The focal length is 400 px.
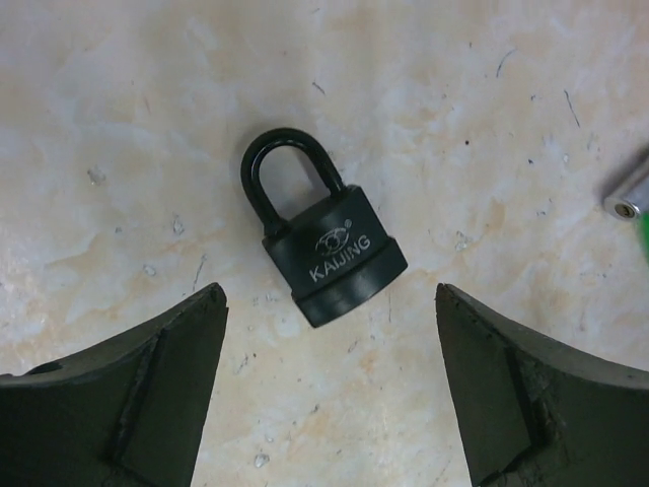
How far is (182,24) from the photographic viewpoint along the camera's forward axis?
16.3cm

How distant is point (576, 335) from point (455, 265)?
123mm

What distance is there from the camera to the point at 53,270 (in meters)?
0.172

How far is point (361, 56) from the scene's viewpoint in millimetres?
187

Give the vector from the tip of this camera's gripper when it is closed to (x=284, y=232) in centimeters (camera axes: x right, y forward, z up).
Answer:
(-2.1, 2.8, 2.4)

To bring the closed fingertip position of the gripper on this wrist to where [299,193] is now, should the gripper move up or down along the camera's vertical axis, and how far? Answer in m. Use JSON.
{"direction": "up", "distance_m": 0.044}

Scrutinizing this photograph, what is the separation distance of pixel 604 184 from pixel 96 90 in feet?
0.941

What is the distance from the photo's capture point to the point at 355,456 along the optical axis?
0.249 meters

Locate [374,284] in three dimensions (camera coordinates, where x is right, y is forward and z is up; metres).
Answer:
(0.021, 0.187, -0.019)

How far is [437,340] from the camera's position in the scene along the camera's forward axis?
24.4 centimetres

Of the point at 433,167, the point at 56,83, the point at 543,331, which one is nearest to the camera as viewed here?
the point at 56,83

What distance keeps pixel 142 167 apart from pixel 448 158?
153 mm

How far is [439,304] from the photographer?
0.472 feet

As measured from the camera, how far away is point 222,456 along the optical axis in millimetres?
221

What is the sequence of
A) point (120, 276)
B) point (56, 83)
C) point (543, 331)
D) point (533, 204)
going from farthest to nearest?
point (543, 331), point (533, 204), point (120, 276), point (56, 83)

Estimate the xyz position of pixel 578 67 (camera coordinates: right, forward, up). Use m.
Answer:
(0.142, 0.223, 0.100)

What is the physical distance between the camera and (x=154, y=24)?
160 millimetres

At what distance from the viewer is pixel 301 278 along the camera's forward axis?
0.181m

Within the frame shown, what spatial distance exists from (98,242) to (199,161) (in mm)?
57

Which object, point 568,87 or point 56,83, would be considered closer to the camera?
point 56,83

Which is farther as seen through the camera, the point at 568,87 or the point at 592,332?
the point at 592,332

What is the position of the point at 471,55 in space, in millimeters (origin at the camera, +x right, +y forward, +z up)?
(73, 203, 97)

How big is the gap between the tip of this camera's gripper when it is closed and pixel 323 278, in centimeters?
3.3

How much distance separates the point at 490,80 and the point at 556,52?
0.146ft

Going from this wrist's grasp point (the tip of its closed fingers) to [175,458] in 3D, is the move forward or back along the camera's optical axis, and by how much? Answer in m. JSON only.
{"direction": "back", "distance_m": 0.047}

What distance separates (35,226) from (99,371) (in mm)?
126

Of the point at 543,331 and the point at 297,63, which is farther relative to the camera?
the point at 543,331
